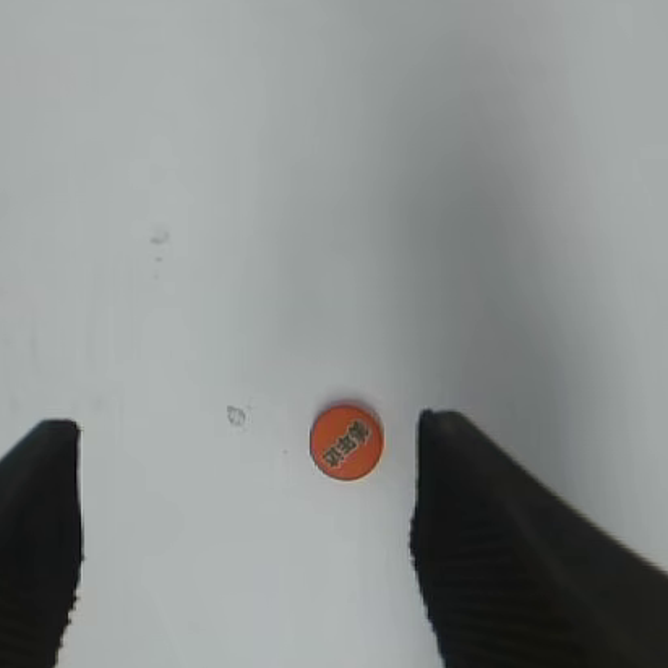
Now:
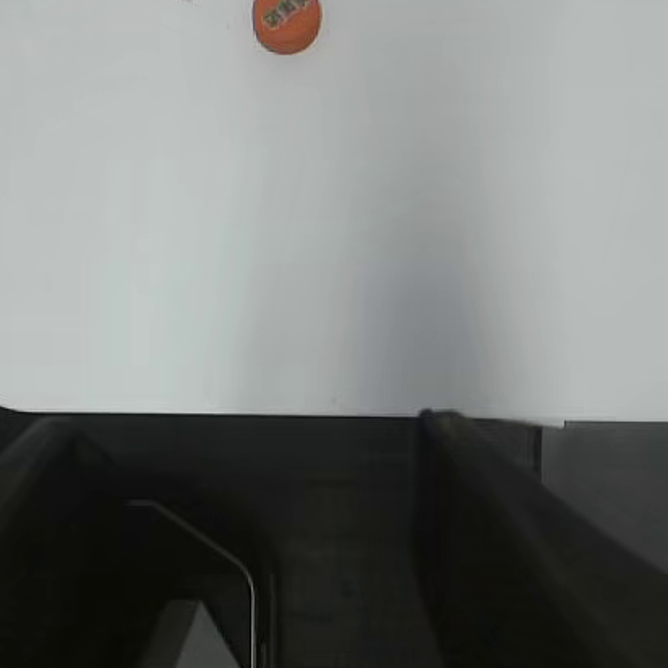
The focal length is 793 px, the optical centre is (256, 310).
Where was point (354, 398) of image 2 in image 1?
out of view
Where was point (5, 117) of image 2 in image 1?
hidden
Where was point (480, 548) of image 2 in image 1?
on the gripper
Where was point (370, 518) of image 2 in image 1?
out of view
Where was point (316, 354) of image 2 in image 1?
out of view
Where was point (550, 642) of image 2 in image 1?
on the gripper
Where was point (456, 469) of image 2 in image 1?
on the gripper
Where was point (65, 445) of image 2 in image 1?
on the gripper
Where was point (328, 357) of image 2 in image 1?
out of view
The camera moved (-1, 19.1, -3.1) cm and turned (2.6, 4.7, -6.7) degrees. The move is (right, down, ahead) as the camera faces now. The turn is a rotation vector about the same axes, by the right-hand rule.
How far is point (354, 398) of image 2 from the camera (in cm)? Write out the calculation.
Same point in image 1: out of view, so can't triangulate
Estimated depth ≈ 33.1 cm
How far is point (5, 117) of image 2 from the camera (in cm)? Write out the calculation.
Same point in image 1: hidden, so can't triangulate
Estimated depth ≈ 35.3 cm
